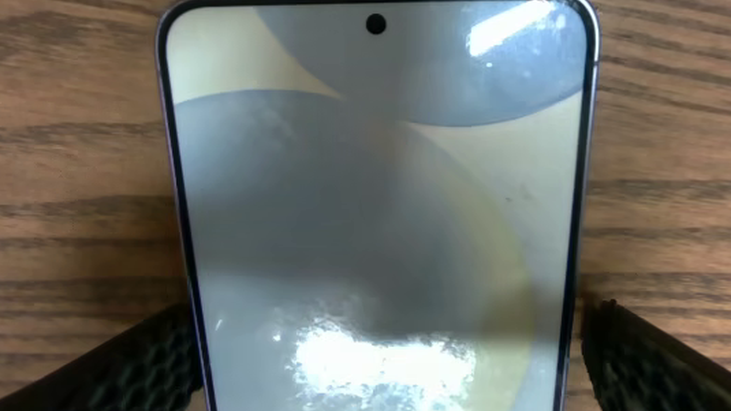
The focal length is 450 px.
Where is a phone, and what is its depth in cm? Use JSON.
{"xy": [379, 111], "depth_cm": 8.1}
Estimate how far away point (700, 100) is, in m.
0.087
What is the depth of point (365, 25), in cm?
7.8
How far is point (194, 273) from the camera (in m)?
0.088
